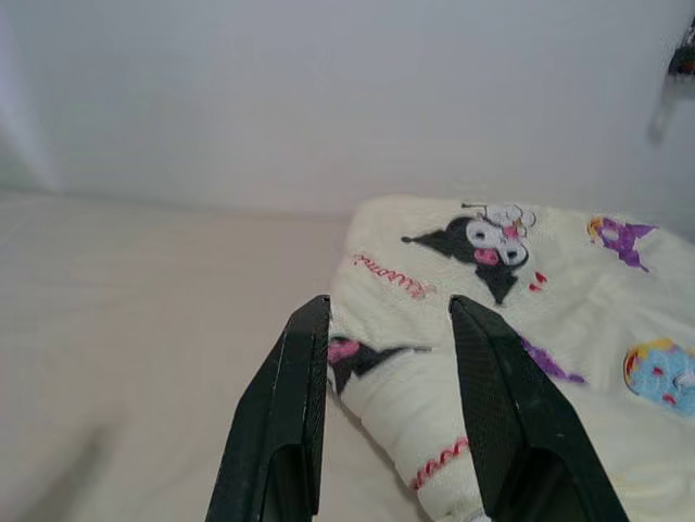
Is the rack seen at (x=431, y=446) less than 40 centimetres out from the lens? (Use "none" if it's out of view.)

none

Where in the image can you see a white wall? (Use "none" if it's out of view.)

(x=327, y=98)

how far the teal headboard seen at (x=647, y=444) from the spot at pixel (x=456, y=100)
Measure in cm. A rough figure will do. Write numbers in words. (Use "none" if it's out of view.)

none

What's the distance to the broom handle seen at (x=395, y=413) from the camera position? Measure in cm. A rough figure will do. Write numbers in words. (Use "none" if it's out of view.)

none

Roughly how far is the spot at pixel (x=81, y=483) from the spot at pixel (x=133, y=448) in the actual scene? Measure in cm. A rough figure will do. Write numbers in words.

five centimetres

